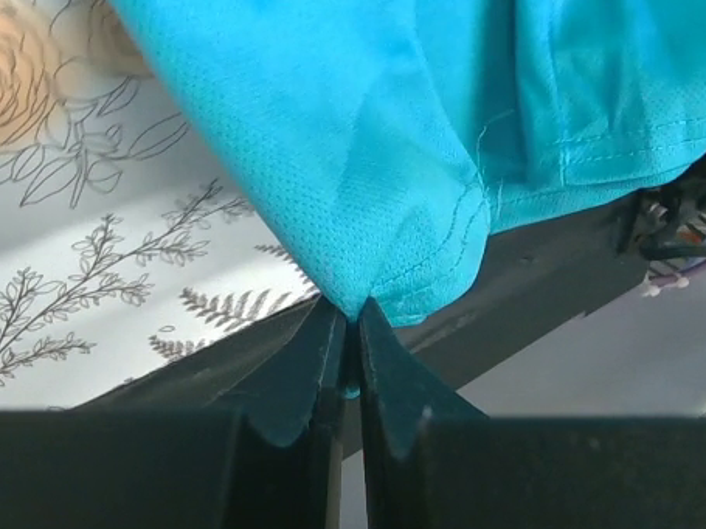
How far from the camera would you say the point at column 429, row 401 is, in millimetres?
Roughly 83 millimetres.
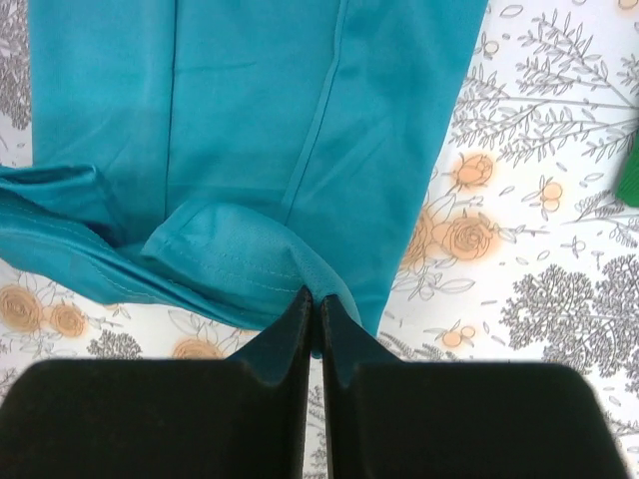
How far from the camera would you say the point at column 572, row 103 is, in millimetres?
Roughly 207 millimetres.
